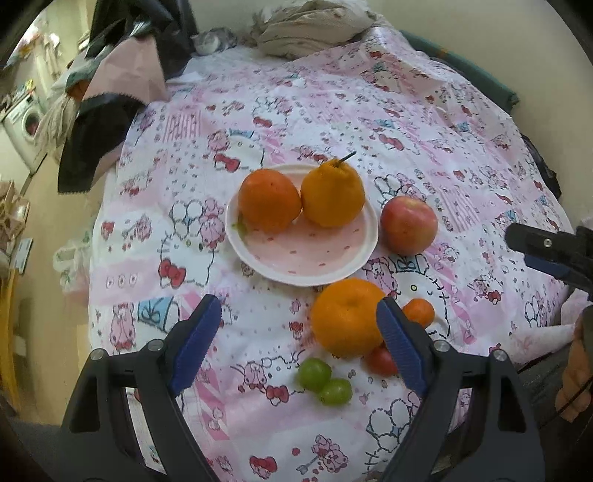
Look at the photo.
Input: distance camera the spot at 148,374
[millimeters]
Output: Approx. 54 millimeters.
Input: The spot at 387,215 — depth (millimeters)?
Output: Approx. 279 millimeters.
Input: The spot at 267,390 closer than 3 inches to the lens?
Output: No.
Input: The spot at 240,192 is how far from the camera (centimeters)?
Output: Approx. 26.7 centimeters.
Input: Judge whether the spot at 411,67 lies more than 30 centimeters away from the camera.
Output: Yes.
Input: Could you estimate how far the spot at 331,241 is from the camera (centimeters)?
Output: Approx. 30.2 centimeters.
